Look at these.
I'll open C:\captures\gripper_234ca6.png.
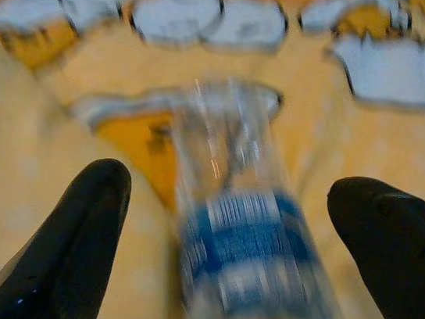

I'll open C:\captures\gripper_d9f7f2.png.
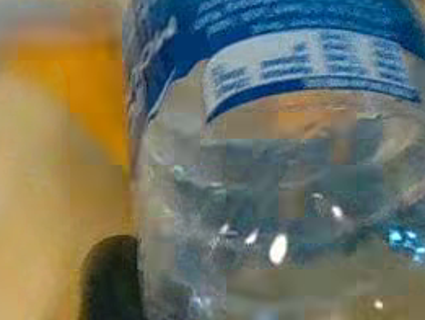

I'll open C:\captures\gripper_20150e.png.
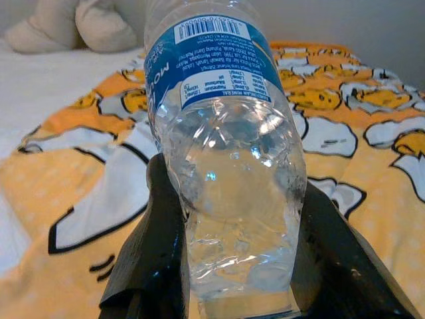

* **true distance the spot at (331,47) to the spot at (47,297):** 1.136 metres
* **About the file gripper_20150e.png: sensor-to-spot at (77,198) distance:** 0.275 metres
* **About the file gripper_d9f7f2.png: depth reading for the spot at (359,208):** 0.080 metres
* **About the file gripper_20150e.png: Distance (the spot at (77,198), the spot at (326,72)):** 0.718 metres
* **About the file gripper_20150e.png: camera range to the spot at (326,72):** 0.751 metres
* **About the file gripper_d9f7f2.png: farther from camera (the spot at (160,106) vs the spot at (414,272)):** The spot at (160,106)
